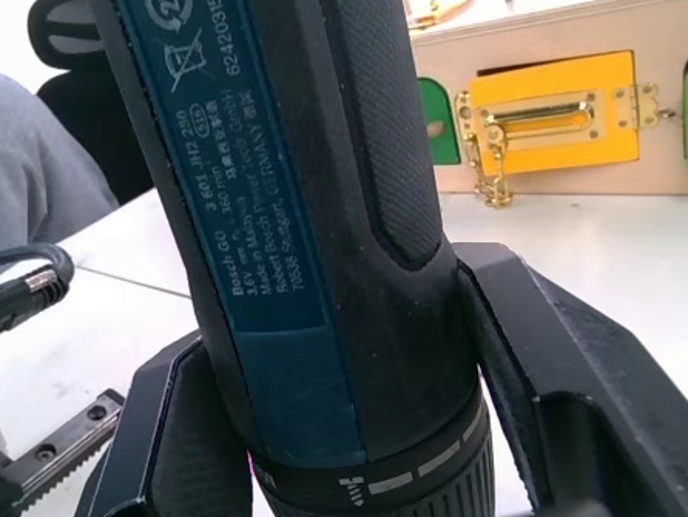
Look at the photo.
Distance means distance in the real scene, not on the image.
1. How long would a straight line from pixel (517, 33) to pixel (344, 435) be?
37.0 cm
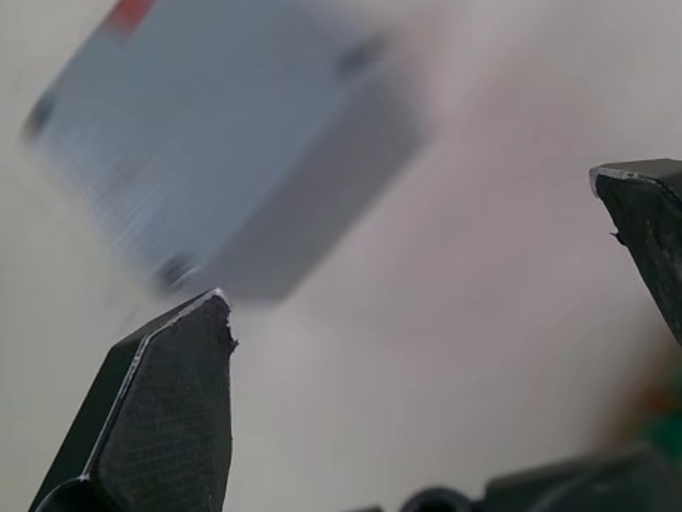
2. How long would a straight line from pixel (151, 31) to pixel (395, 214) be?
8.4 cm
